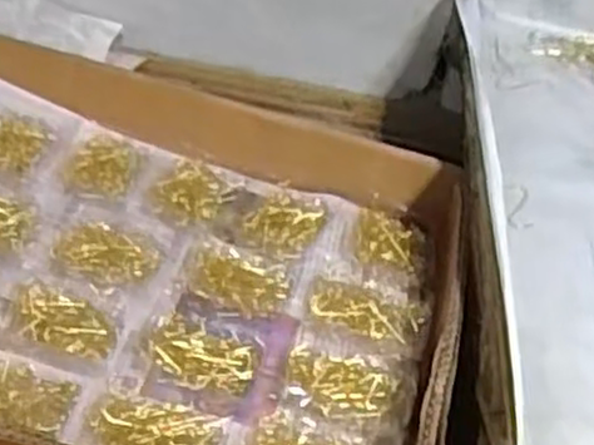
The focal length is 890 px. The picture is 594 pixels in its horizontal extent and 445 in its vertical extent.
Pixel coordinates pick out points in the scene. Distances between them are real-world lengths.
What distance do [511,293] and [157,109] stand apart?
281mm

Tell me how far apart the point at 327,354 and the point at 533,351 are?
11.6 centimetres

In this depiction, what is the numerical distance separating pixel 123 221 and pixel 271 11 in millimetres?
264

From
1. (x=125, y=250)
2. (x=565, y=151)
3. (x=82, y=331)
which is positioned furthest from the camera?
(x=565, y=151)

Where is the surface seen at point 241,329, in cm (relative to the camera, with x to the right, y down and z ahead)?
(-3.4, 6.4, 53.7)

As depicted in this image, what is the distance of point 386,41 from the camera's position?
777 millimetres

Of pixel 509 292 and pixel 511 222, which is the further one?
pixel 511 222

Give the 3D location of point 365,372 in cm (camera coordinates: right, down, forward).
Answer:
(3.9, 8.8, 52.5)

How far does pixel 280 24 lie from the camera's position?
77.5 centimetres

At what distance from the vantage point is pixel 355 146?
65.6cm

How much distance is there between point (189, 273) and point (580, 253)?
0.232 metres

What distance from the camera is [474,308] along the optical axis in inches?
20.89

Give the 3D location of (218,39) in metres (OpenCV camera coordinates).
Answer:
(-0.070, -0.160, 0.787)

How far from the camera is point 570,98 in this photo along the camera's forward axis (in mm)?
682

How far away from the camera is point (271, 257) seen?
59.8cm

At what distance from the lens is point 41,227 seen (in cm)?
55.9

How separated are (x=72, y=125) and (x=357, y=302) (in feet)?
0.820

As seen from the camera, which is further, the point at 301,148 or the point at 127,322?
the point at 301,148

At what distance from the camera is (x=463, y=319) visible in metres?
0.529

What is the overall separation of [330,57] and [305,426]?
39.7 cm

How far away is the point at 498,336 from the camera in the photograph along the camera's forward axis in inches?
19.78

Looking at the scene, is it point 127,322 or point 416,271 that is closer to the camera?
point 127,322

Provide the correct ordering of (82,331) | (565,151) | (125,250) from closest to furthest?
(82,331)
(125,250)
(565,151)
